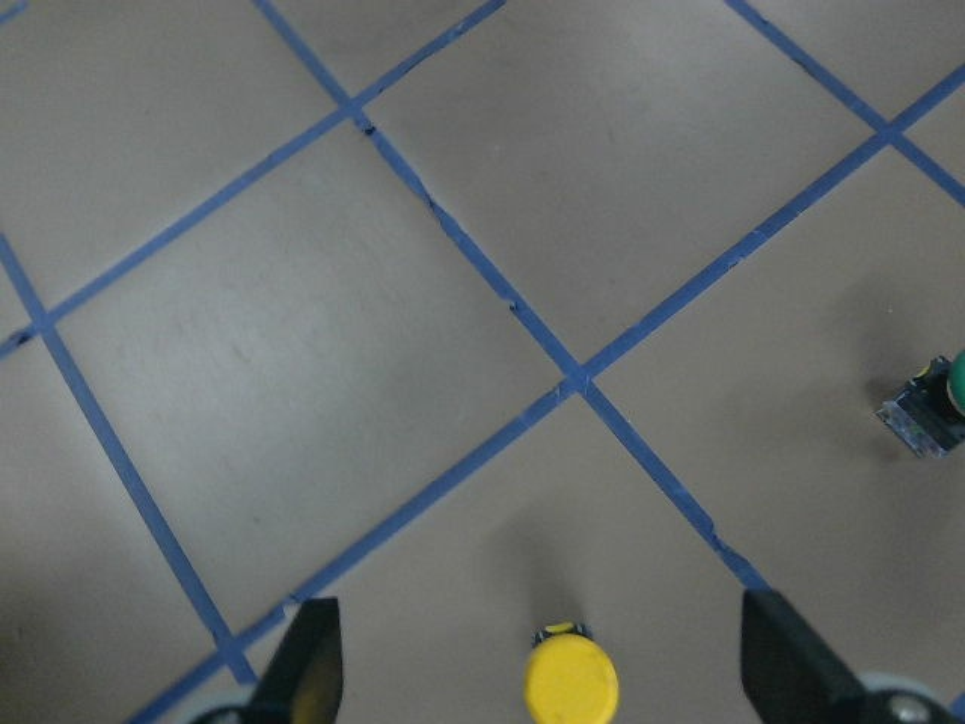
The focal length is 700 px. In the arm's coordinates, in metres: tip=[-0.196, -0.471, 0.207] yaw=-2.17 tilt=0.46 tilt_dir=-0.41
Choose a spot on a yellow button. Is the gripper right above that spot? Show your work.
Yellow button: at (570, 674)
Where the gripper would land: (552, 619)
Error right in the picture ≈ 0.007 m
Error up in the picture ≈ -0.022 m
Picture right, in the arm's axes = (cos(yaw), sin(yaw)) = (cos(-2.17), sin(-2.17)) = (-0.564, -0.826)
Picture up, in the arm's axes = (-sin(yaw), cos(yaw)) = (0.826, -0.564)
Move = error right × picture right + error up × picture up = 0.007 × (-0.564, -0.826) + (-0.022) × (0.826, -0.564) = (-0.022, 0.007) m
Target = tip + move = (-0.196, -0.471) + (-0.022, 0.007) = (-0.218, -0.464) m
Length of the move = √((-0.022)² + 0.007²) = 0.023 m
Lined up (within 0.02 m)? 0.023 ≥ 0.02, so no
